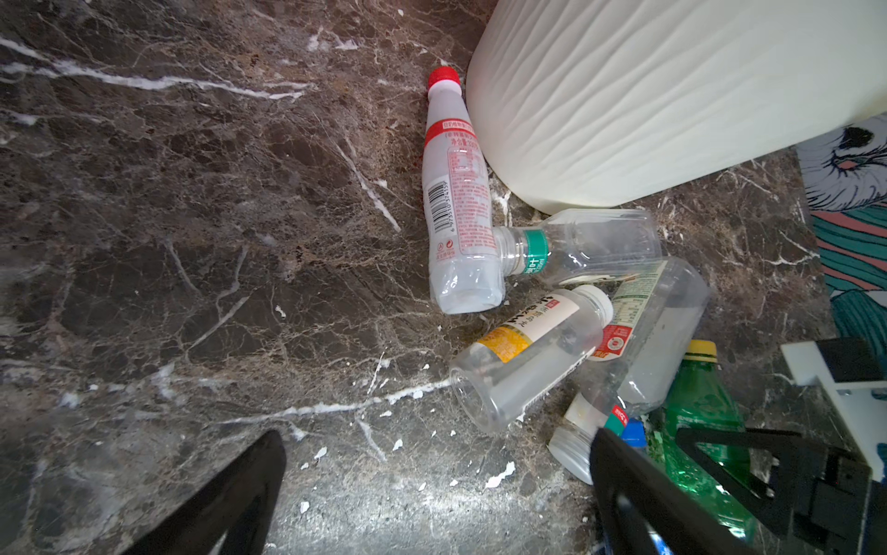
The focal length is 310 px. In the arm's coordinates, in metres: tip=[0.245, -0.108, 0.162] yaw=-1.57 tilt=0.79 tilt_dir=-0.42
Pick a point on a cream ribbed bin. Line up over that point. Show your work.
Cream ribbed bin: at (672, 95)
Where the gripper would land: (359, 390)
Offset right in the image ~ 0.139 m
Offset up in the image ~ 0.154 m
Image right, in the arm's axes = (cos(yaw), sin(yaw)) = (cos(-1.57), sin(-1.57)) = (0.001, -1.000)
Image up, in the arm's axes = (-sin(yaw), cos(yaw)) = (1.000, 0.001)
Move = offset right * image right + offset up * image up = 0.139 * (0.001, -1.000) + 0.154 * (1.000, 0.001) = (0.154, -0.139) m
Goal = tip + move = (0.245, -0.108) + (0.154, -0.139) = (0.399, -0.247) m
Distance to move = sqrt(0.154**2 + (-0.139)**2) = 0.207 m
Lined up to begin with (within 0.02 m)? 0.207 >= 0.02, so no
